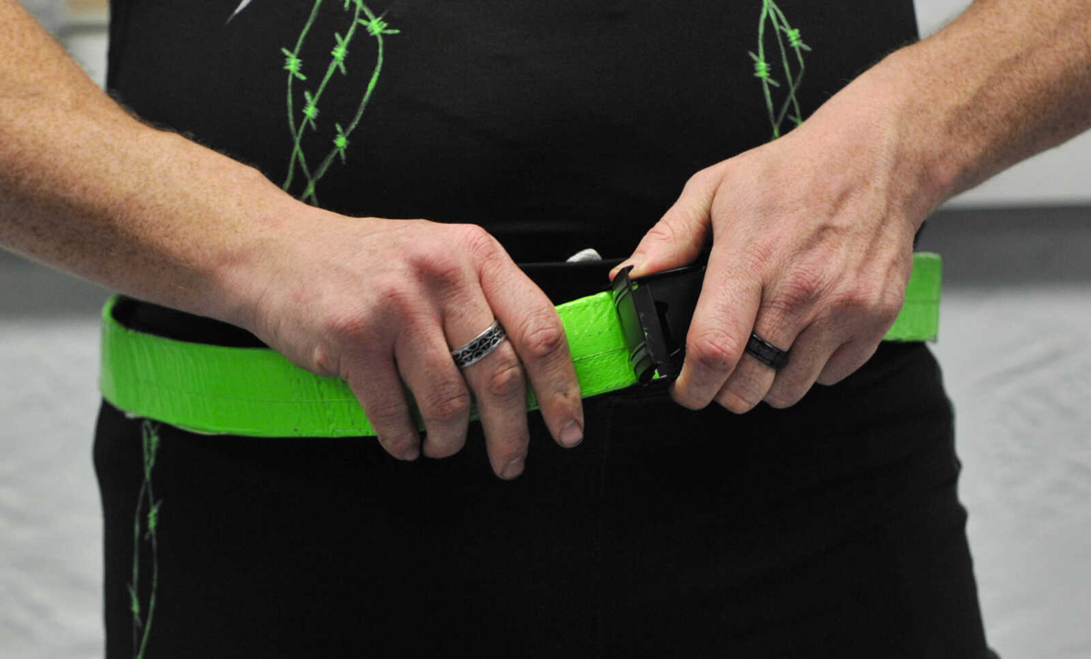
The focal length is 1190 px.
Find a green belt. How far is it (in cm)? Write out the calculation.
Position in the image: (328, 404)
Opposite edges: (106, 397), (937, 312)
Size in pixels = √((937 − 106)² + (397 − 312)²) = 835 px
Actual size ≈ 37.1 cm
Depth = focal length × actual size / size in pixels = 1190 × 37.1 / 835 = 52.9 cm
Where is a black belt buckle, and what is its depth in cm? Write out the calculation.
Position in the image: (657, 317)
Opposite edges: (646, 383), (666, 271)
Size in pixels = √((666 − 646)² + (383 − 271)²) = 114 px
Actual size ≈ 4.7 cm
Depth = focal length × actual size / size in pixels = 1190 × 4.7 / 114 = 49.1 cm
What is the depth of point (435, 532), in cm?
54.5
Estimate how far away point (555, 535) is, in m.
0.546
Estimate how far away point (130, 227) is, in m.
0.485
